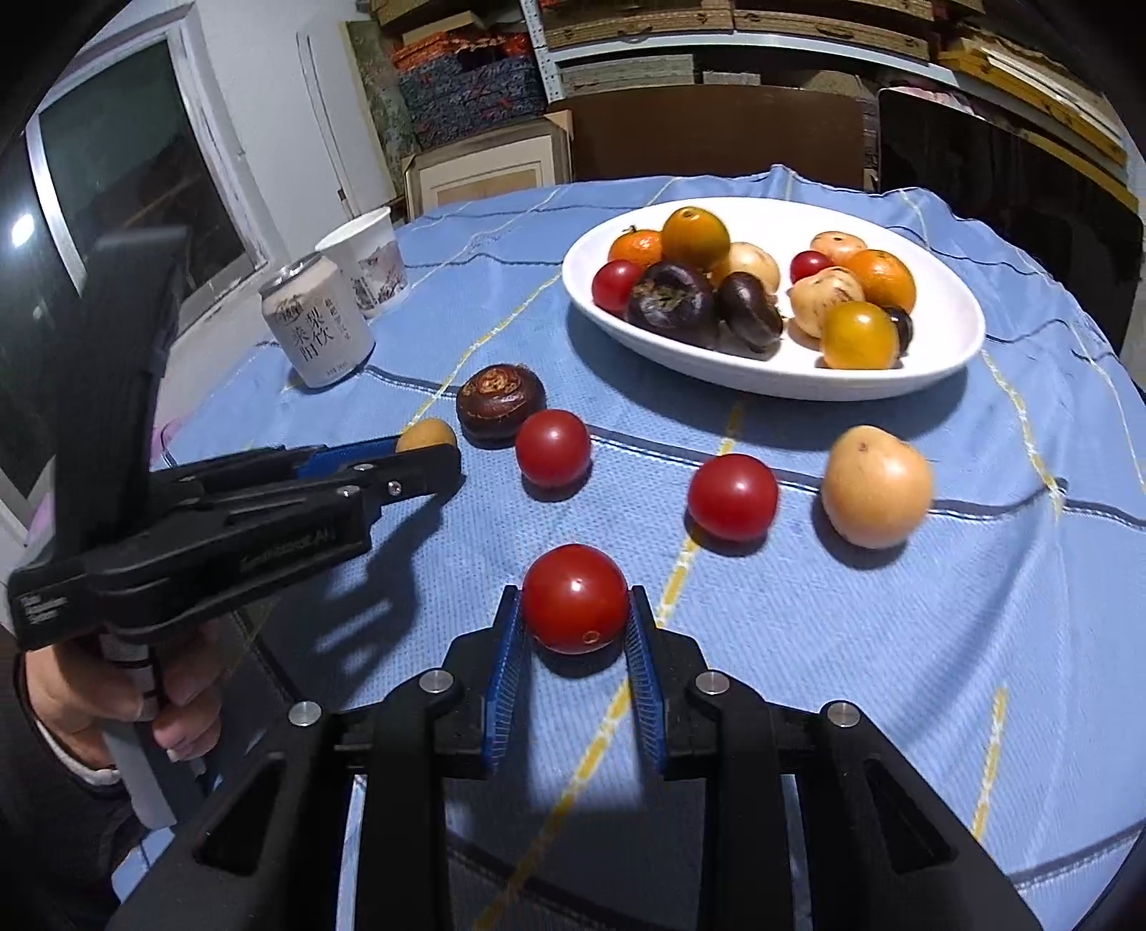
> When pixel columns are numbered from the right, which object has the smaller column index, the yellow fruit at (857, 337) or the red tomato at (574, 593)?
a: the red tomato
b: the yellow fruit
b: the yellow fruit
> If the robot grabbed the red tomato at (574, 593) when it meant to grab the yellow fruit at (857, 337), did it err to the right or left?
a: right
b: left
b: left
> A scanner reads this picture one horizontal line at a time, beginning with the bottom line. Which of the red tomato at (574, 593) or the yellow fruit at (857, 337) does it reach first?
a: the red tomato
b: the yellow fruit
a: the red tomato
> To tow the plate at (781, 369) toward the nearer side edge of the picture, do you pull it left?
a: yes
b: no
b: no
